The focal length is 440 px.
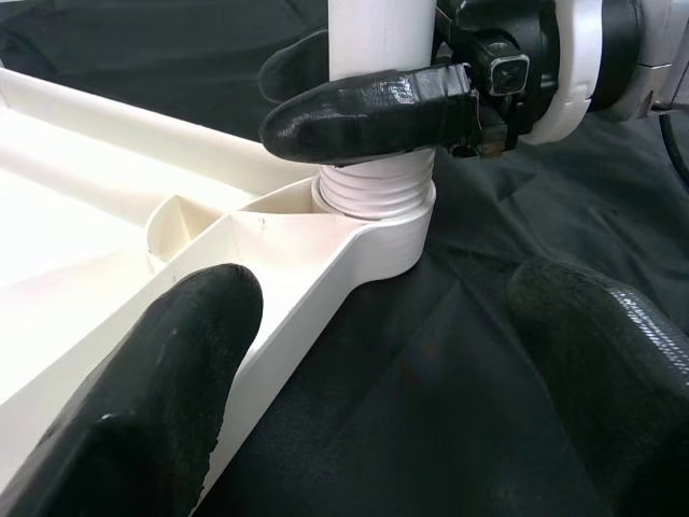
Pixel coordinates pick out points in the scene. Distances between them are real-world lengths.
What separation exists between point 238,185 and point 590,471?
193 millimetres

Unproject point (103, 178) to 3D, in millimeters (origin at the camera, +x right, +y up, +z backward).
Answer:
(-132, 43, -234)

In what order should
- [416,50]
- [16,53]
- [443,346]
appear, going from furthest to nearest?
[16,53] > [443,346] > [416,50]

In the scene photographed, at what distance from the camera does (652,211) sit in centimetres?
26.5

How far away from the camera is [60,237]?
214 millimetres

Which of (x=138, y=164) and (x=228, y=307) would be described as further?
(x=138, y=164)

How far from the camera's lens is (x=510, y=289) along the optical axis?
9.9cm

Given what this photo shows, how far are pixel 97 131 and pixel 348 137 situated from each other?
0.625 feet

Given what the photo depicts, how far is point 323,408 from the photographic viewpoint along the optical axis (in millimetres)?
167

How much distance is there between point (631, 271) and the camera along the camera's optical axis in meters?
0.230

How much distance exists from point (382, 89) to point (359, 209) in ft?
0.185

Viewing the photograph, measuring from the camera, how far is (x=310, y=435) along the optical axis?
0.524 ft

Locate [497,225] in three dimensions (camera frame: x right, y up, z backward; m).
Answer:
(0.086, 0.018, -0.249)

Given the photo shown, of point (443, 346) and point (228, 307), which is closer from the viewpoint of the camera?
point (228, 307)

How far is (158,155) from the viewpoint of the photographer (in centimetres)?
23.8

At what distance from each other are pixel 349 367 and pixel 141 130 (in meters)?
0.170

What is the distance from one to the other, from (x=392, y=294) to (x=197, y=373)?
15.0cm

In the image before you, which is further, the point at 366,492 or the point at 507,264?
the point at 507,264

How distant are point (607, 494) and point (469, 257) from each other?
0.552ft

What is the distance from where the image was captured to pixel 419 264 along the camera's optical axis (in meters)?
0.224

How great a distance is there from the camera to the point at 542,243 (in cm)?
23.8

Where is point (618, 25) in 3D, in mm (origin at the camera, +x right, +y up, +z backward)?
(86, 74, -138)

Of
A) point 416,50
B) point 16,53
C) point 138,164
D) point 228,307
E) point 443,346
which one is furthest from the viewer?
point 16,53
